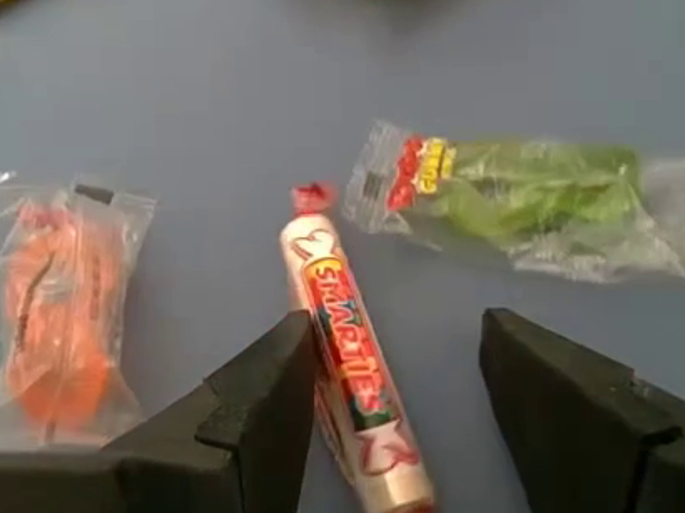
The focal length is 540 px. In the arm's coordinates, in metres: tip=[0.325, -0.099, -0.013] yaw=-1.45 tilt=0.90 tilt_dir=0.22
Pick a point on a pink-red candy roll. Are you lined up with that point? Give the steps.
Pink-red candy roll: pixel (350, 365)
Spot straight below the gripper: (395, 343)
Offset right in the image ≈ -0.008 m
Offset up in the image ≈ -0.007 m
Image right, in the arm's axes = (cos(yaw), sin(yaw)) = (cos(-1.45), sin(-1.45)) = (0.121, -0.993)
Image up, in the arm's axes = (-sin(yaw), cos(yaw)) = (0.993, 0.121)
Move = offset right * image right + offset up * image up = -0.008 * (0.121, -0.993) + (-0.007) * (0.993, 0.121) = (-0.008, 0.007) m
New position = tip + move = (0.325, -0.099) + (-0.008, 0.007) = (0.317, -0.092) m
Length of the move = sqrt((-0.008)^2 + 0.007^2) = 0.011 m
Lined up (within 0.02 m)? 0.011 < 0.02, so yes
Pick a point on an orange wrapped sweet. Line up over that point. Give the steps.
Orange wrapped sweet: pixel (54, 303)
Spot straight below the gripper: (395, 343)
Offset right in the image ≈ -0.070 m
Offset up in the image ≈ 0.007 m
Image right, in the arm's axes = (cos(yaw), sin(yaw)) = (cos(-1.45), sin(-1.45)) = (0.121, -0.993)
Image up, in the arm's axes = (-sin(yaw), cos(yaw)) = (0.993, 0.121)
Move = offset right * image right + offset up * image up = -0.070 * (0.121, -0.993) + 0.007 * (0.993, 0.121) = (-0.002, 0.070) m
New position = tip + move = (0.325, -0.099) + (-0.002, 0.070) = (0.323, -0.029) m
Length of the move = sqrt((-0.002)^2 + 0.070^2) = 0.070 m
Lined up already (within 0.02 m)? 0.070 >= 0.02, so no
